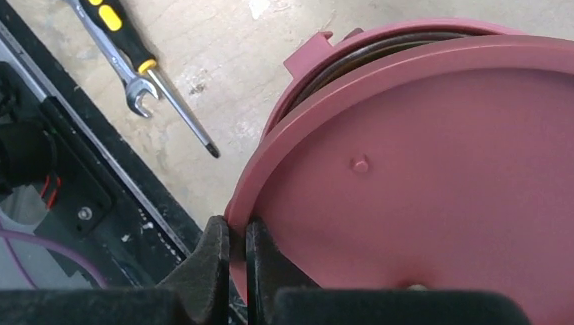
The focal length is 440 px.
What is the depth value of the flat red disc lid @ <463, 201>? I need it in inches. 5.9 in
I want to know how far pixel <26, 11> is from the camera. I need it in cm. 41.1 cm
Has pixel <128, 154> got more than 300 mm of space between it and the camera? yes
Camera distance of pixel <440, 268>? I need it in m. 0.167 m
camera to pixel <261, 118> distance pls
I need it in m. 0.364 m
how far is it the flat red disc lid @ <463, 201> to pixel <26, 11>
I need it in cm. 44.7 cm
